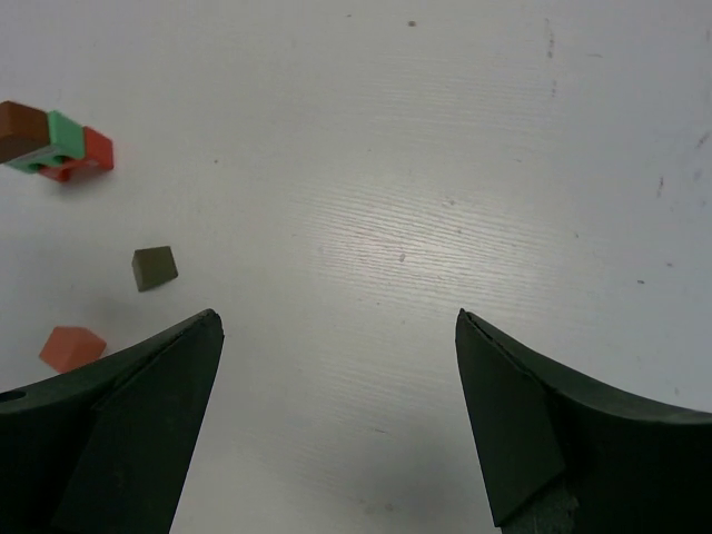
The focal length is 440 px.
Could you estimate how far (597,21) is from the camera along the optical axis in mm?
327

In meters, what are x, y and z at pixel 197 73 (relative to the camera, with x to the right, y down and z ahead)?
(-0.146, -0.183, 0.396)

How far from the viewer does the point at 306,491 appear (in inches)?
12.71

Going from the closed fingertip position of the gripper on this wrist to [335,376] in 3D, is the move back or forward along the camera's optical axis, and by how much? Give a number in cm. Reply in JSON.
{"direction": "forward", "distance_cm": 18.1}

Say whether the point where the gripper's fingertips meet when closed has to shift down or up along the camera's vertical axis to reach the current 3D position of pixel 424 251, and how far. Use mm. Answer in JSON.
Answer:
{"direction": "up", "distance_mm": 33}

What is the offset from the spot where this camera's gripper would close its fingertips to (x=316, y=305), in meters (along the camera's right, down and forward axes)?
(-0.025, 0.008, 0.192)

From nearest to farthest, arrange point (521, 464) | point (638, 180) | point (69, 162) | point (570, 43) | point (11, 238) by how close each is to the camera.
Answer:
point (521, 464)
point (638, 180)
point (570, 43)
point (69, 162)
point (11, 238)

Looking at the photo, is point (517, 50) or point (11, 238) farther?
point (11, 238)

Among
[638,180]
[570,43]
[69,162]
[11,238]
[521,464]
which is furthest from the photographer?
[11,238]

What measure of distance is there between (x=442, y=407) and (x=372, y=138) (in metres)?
0.215

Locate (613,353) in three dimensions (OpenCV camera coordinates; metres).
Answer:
(0.175, 0.054, 0.293)

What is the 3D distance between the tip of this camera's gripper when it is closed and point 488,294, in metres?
0.195

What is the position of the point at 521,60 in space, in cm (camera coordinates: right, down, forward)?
(12.8, -16.6, 33.6)

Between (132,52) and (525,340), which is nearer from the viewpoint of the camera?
(525,340)

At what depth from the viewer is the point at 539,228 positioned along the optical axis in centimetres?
31.5

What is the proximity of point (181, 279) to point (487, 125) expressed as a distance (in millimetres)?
279

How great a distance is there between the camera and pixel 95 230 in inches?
15.53

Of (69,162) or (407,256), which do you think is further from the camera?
(69,162)

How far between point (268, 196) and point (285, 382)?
15.2cm

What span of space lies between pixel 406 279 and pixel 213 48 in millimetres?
279

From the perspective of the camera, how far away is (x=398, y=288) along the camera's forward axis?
330mm

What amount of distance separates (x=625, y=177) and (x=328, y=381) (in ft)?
0.859

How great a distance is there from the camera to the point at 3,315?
402 mm

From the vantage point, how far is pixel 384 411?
0.319m

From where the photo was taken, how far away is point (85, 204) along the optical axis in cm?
40.1

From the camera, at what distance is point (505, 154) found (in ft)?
1.076

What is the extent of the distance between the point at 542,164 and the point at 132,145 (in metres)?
0.355
